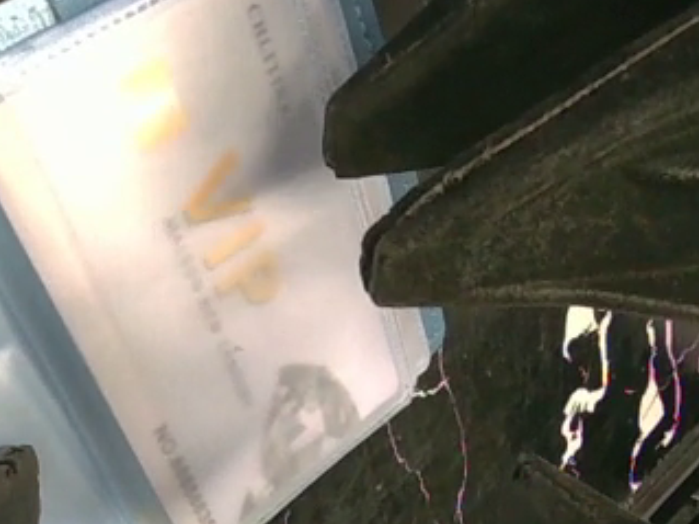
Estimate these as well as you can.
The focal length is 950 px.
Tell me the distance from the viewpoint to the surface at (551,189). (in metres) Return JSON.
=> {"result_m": 0.12}
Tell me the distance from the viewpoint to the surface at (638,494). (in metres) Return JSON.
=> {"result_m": 0.31}
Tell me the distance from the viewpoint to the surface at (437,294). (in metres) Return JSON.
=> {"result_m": 0.13}
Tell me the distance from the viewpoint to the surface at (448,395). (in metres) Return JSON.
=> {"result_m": 0.22}
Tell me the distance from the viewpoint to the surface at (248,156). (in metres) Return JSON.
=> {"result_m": 0.15}
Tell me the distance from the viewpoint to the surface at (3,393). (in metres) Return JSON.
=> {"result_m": 0.13}
